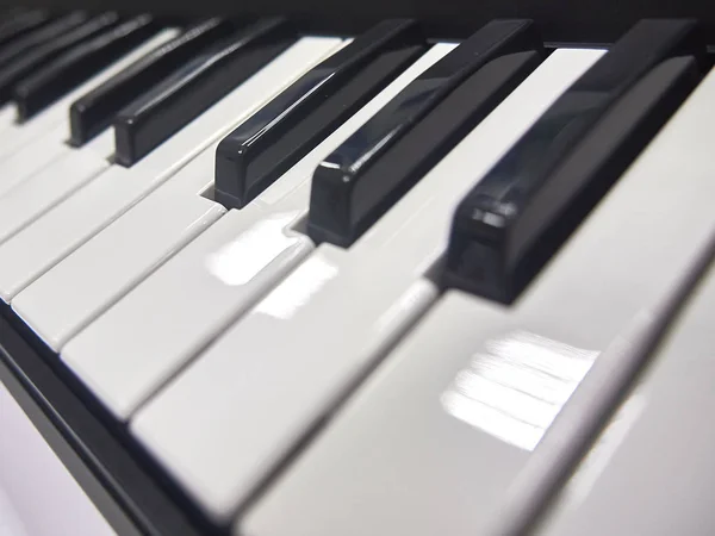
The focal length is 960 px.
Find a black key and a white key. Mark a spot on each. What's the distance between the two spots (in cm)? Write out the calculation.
Black key: pixel (570, 159), depth ≈ 17.4 cm
White key: pixel (314, 336), depth ≈ 17.1 cm
Difference across the image ≈ 5.6 cm
Depth difference = 17.4 − 17.1 = 0.3 cm
Total distance = √(difference across the image² + depth difference²) = √(5.6² + 0.3²) = 5.6 cm
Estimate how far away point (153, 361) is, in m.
0.180
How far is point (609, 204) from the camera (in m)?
0.174
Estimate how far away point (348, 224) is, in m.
0.188
